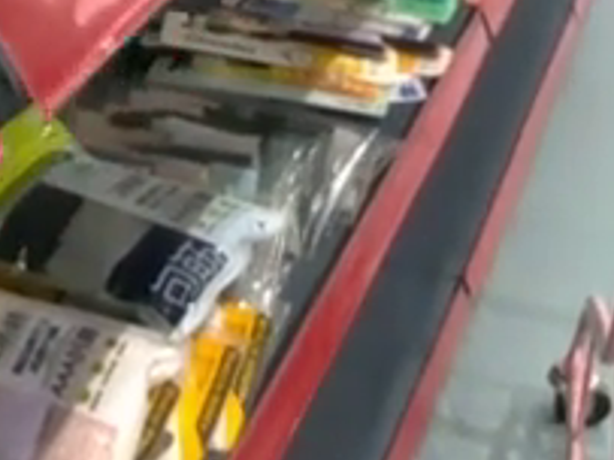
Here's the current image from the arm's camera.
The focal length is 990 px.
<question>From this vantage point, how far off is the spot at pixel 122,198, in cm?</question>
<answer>Measured from the camera, the spot at pixel 122,198 is 69.0 centimeters away.</answer>
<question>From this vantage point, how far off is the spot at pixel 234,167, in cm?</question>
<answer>Measured from the camera, the spot at pixel 234,167 is 80.8 centimeters away.</answer>
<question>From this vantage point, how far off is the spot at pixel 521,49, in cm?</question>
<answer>Measured from the camera, the spot at pixel 521,49 is 178.7 centimeters away.</answer>
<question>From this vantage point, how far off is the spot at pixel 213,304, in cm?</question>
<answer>Measured from the camera, the spot at pixel 213,304 is 64.0 centimeters away.</answer>
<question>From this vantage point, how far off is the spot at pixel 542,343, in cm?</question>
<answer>Measured from the camera, the spot at pixel 542,343 is 146.0 centimeters away.</answer>
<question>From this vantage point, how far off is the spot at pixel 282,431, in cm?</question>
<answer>Measured from the camera, the spot at pixel 282,431 is 70.4 centimeters away.</answer>
